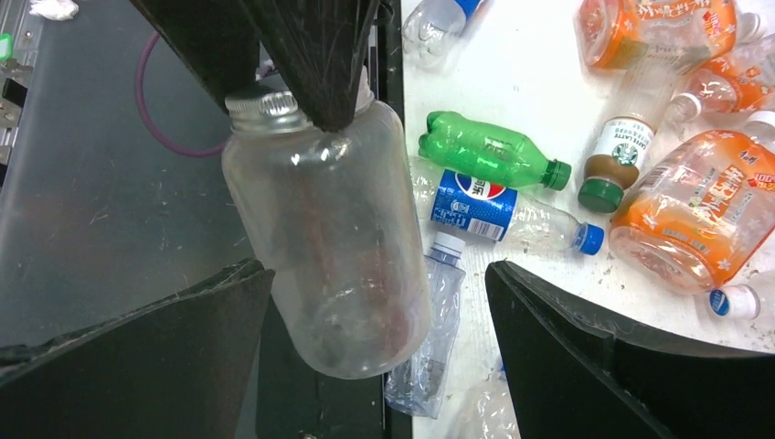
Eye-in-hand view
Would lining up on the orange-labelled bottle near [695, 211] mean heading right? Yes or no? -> Yes
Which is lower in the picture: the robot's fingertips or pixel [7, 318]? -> Pixel [7, 318]
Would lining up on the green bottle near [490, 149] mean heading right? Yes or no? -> Yes
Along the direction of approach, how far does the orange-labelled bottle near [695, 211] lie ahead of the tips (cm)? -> 15.2 centimetres
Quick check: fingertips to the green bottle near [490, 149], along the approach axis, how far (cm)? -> 23.5 centimetres
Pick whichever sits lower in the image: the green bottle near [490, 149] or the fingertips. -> The fingertips
